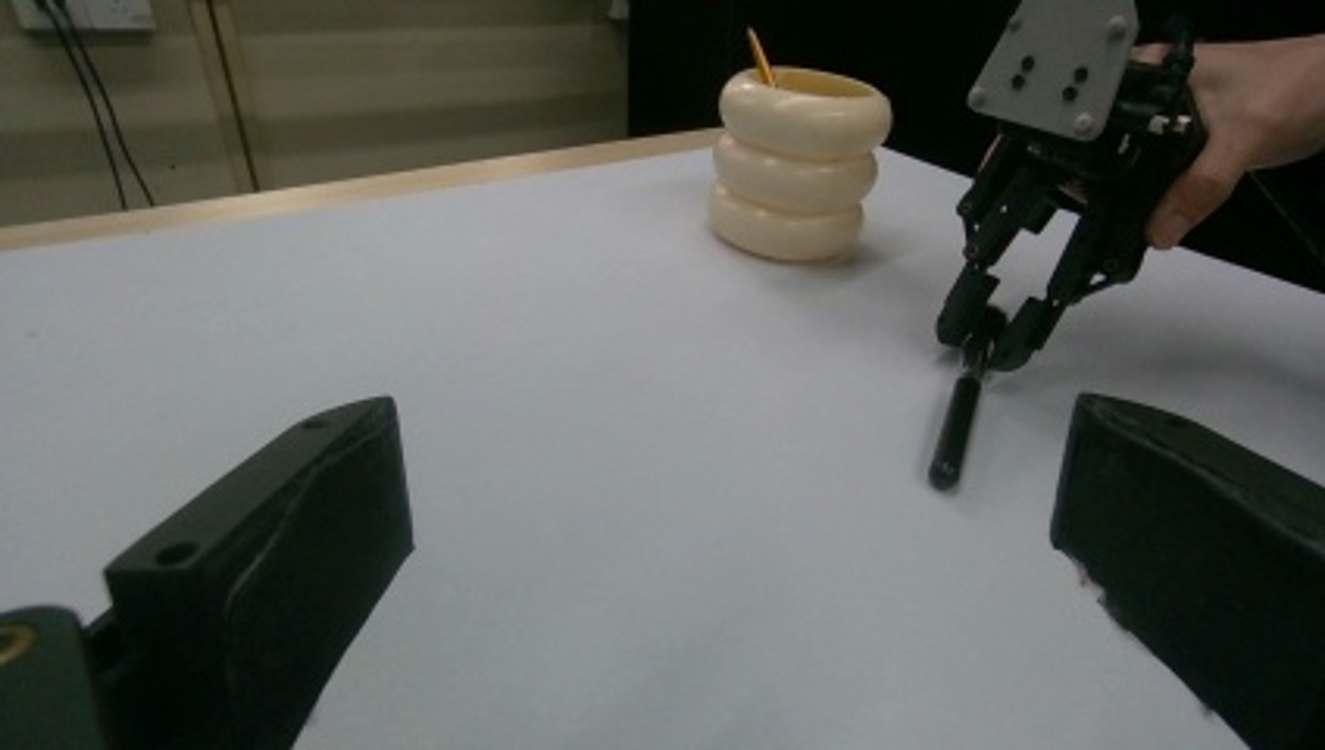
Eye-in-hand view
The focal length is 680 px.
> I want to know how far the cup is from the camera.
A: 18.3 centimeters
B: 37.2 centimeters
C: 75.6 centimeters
B
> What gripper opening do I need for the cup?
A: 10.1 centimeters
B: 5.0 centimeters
A
